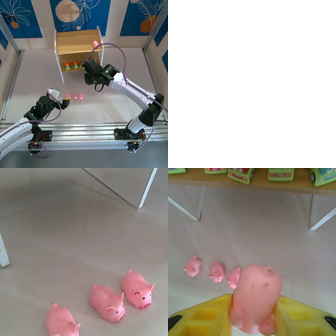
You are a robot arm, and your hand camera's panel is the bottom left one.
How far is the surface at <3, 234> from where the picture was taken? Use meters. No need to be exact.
0.30 m
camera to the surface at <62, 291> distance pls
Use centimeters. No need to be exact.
24 cm
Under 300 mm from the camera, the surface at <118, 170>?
No
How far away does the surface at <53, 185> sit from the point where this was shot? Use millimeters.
411 mm
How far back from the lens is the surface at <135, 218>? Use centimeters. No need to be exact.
37 cm
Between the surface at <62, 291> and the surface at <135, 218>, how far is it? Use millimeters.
213 mm
